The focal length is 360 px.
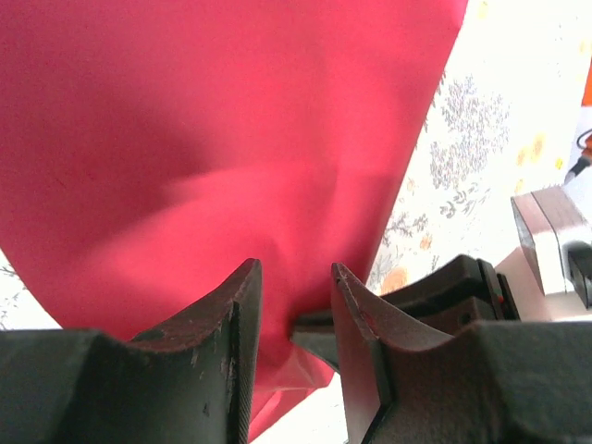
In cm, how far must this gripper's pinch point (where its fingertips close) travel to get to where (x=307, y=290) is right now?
9.9

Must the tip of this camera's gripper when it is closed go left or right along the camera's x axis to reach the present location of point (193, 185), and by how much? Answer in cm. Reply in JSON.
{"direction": "left", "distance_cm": 4.7}

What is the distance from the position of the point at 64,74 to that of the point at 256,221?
0.106 meters

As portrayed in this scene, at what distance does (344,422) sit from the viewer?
0.335 meters

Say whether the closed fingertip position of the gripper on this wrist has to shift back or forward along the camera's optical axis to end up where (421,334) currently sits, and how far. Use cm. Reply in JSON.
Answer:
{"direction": "back", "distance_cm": 7.5}

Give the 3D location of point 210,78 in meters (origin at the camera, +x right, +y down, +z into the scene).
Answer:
(-0.037, -0.065, 0.162)

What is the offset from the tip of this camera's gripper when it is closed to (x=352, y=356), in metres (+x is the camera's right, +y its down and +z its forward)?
(0.014, 0.015, -0.057)

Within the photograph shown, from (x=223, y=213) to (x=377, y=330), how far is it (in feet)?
0.400

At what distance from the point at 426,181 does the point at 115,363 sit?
31.6 centimetres

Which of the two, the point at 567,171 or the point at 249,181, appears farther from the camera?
the point at 567,171

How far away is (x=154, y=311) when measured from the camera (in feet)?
0.569

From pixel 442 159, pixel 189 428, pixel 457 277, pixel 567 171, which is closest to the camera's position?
pixel 189 428

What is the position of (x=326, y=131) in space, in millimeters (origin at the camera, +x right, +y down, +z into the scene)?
(19, -52, 206)

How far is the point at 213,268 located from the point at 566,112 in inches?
20.43

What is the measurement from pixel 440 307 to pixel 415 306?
1.4 cm

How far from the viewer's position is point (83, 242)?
0.150 metres

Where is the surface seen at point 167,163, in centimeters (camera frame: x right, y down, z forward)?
(-5.5, -2.6, 15.9)

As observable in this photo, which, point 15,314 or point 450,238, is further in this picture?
point 450,238

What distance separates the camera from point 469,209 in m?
0.377

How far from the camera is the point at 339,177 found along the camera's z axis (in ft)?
0.722

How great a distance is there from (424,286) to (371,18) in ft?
0.533

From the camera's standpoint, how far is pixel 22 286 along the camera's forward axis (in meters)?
0.157

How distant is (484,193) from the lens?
0.389 m

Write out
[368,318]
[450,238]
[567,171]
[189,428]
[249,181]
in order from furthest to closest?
[567,171], [450,238], [249,181], [368,318], [189,428]

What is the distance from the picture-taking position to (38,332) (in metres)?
0.034

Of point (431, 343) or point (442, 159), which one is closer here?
point (431, 343)

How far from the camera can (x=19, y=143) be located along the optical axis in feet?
0.437
